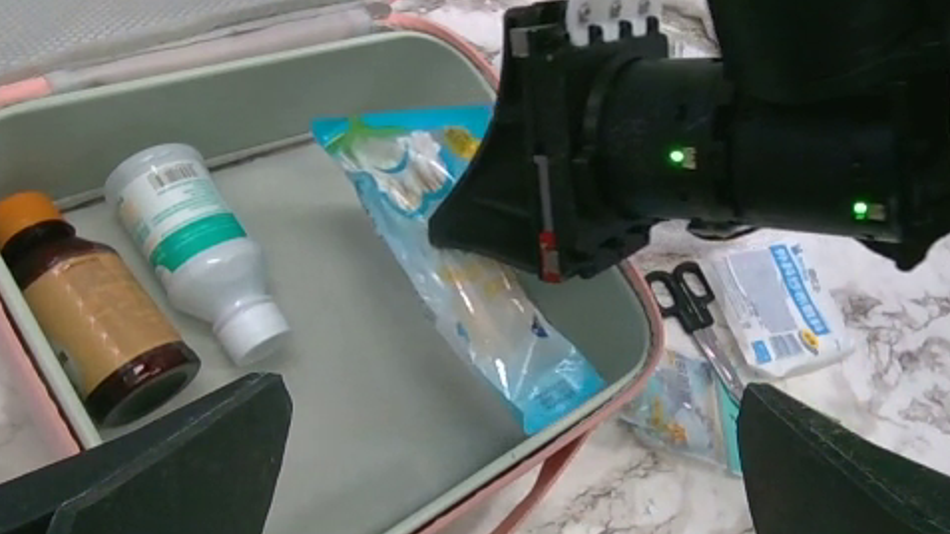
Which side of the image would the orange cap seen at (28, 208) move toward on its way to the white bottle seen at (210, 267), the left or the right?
Right.

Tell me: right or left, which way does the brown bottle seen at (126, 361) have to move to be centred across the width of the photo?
Right.

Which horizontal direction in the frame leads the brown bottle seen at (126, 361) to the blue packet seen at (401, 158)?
Right.

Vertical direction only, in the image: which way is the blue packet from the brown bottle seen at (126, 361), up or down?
Up.

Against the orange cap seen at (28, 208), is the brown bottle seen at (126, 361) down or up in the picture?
Down.

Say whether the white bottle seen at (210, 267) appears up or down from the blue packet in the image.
Down.

